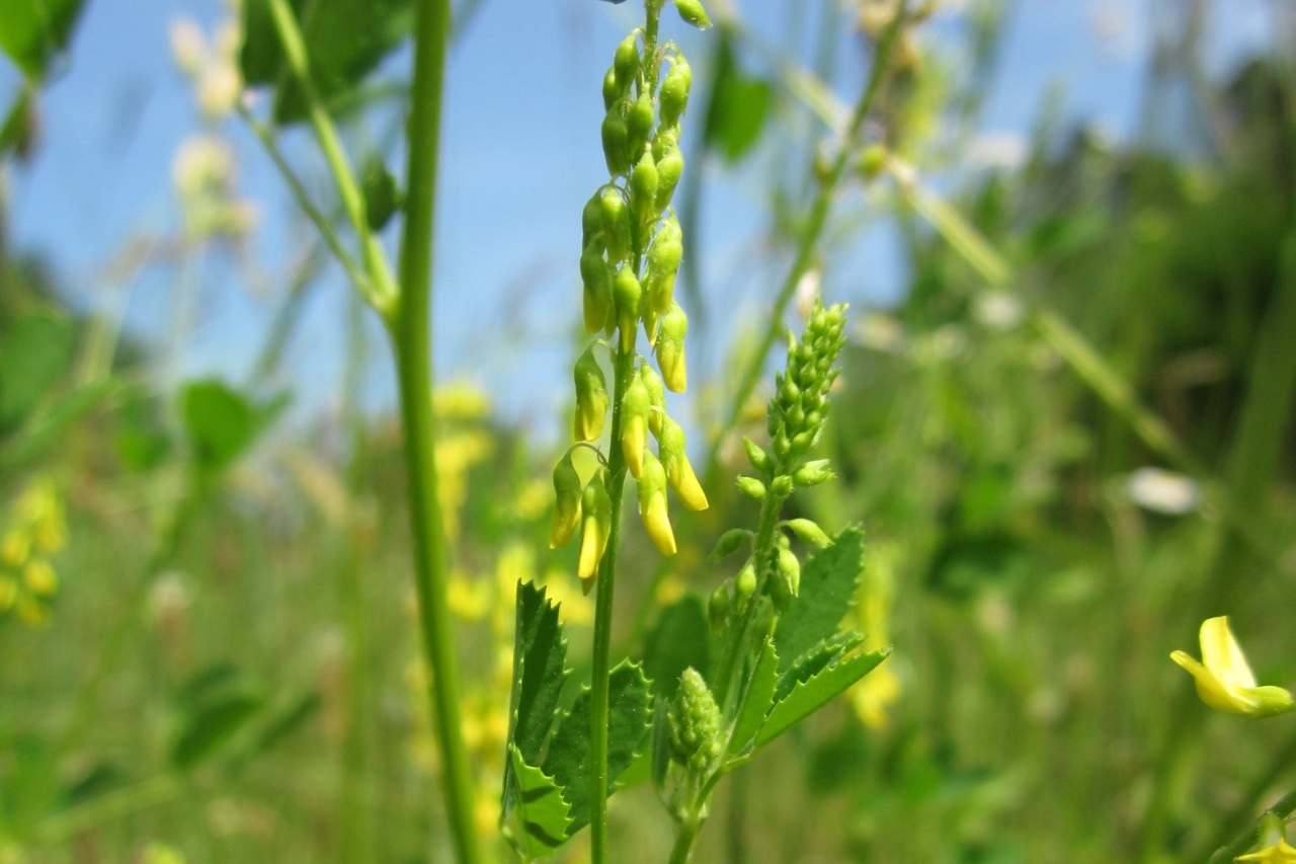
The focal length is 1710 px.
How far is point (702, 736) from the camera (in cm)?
12.2
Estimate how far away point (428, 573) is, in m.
0.154
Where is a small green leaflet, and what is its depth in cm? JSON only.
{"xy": [535, 683], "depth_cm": 12.8}
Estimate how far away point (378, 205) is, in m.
0.162
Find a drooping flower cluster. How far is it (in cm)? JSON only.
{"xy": [628, 304], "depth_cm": 11.4}
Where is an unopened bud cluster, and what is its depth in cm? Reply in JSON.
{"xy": [786, 469], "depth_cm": 12.2}
